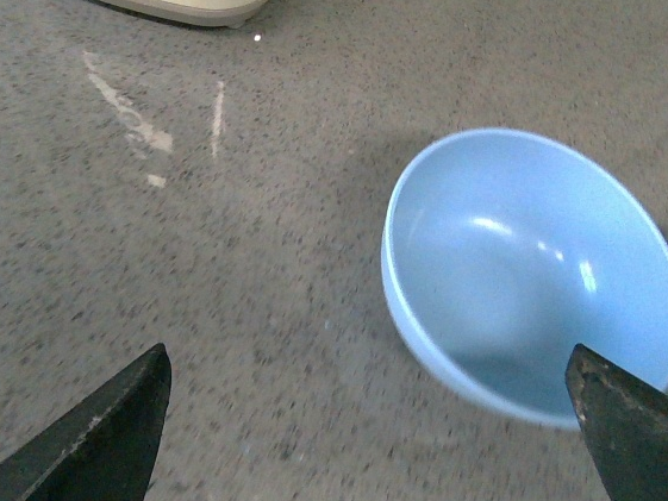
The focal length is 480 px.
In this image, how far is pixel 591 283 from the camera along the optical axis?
0.239m

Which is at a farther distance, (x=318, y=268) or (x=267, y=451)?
(x=318, y=268)

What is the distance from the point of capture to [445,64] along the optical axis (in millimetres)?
336

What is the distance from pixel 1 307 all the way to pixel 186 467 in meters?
0.106

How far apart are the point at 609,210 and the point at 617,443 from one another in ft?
0.582

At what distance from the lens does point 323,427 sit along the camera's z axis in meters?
0.204

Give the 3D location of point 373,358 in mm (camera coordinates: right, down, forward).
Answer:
(18, 51, 223)

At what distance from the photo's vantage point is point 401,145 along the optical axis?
0.290 meters

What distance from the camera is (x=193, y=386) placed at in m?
0.201

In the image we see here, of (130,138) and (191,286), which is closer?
(191,286)

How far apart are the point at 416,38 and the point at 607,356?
9.70 inches

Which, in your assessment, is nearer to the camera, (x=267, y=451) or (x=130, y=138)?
(x=267, y=451)

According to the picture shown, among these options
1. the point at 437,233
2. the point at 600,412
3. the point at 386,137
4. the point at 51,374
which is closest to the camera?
the point at 600,412

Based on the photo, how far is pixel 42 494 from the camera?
59 mm

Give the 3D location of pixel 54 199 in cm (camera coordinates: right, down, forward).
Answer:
(-13.7, -2.5, 22.7)

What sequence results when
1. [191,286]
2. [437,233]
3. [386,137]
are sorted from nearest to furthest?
[191,286] < [437,233] < [386,137]

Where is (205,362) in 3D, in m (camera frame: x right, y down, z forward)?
(-0.057, 0.049, 0.206)

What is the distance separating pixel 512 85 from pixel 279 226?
0.687 ft

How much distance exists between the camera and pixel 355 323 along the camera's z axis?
9.05 inches

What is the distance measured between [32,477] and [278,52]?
0.291m

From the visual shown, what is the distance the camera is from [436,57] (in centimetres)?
33.7

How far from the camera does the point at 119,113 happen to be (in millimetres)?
259
